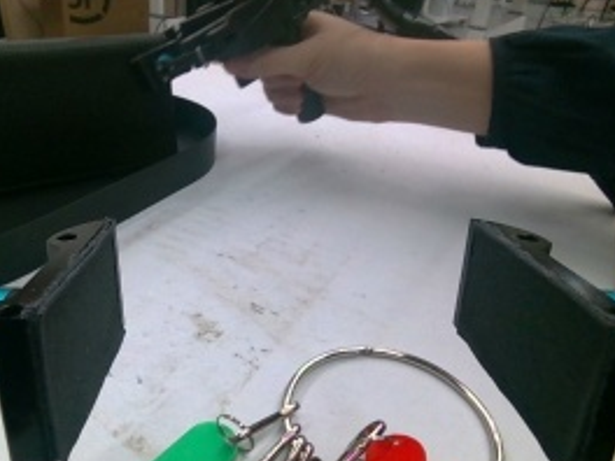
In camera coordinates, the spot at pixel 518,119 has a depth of 363 millimeters.
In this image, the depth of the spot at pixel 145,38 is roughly 368 millimeters.
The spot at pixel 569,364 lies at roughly 81 millimeters from the camera.
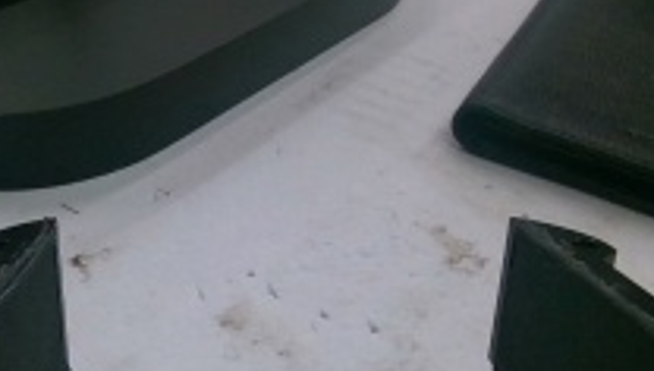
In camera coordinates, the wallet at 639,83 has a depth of 281 millimeters.
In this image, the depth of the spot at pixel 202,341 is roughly 180 millimeters.
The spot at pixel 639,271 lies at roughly 224 millimeters from the camera.
